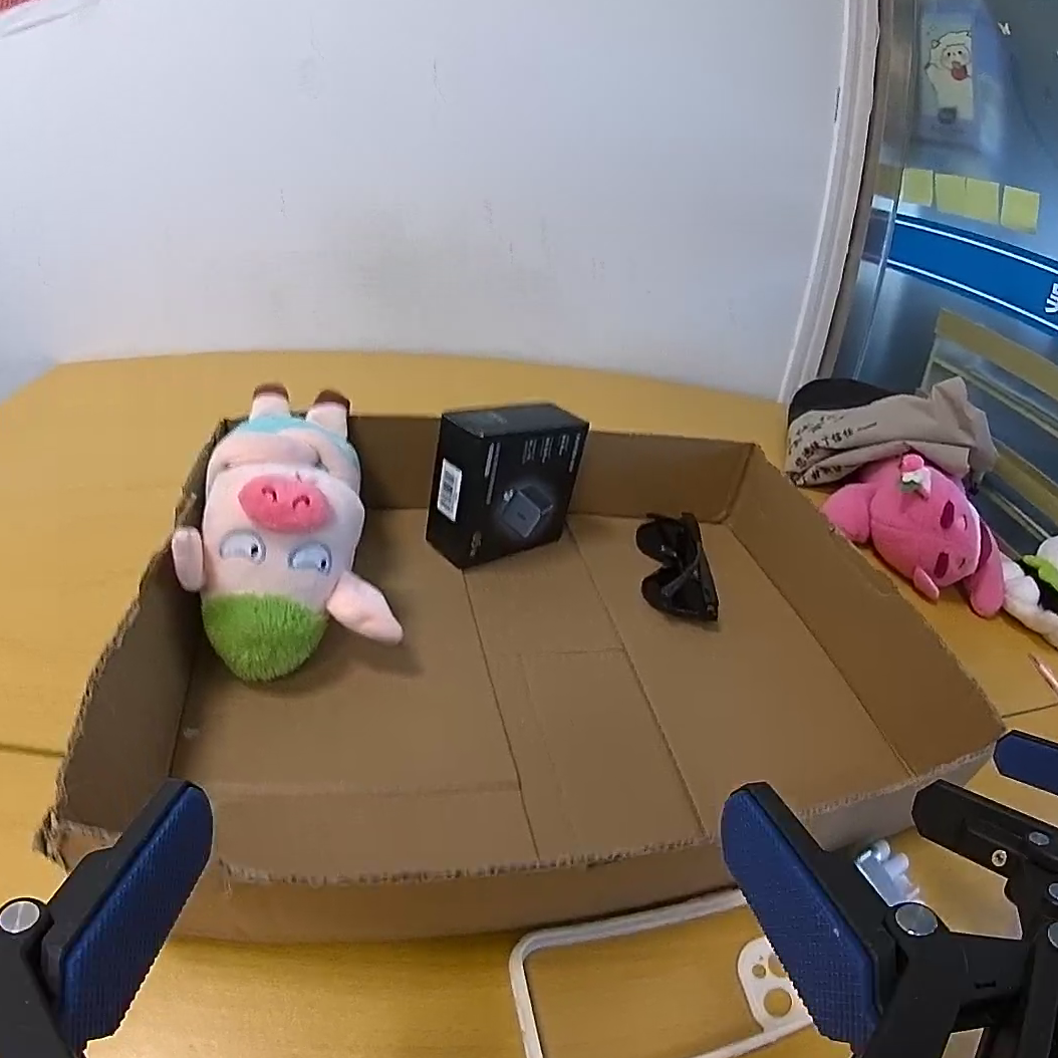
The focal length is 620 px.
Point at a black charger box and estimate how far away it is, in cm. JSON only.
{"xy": [506, 467], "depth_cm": 39.0}
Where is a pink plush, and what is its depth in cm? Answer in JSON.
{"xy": [907, 508], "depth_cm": 48.6}
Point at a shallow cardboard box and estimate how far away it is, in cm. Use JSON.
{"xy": [551, 744], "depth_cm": 31.0}
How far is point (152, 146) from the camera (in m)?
0.659
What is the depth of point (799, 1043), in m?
0.184
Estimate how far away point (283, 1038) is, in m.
0.181
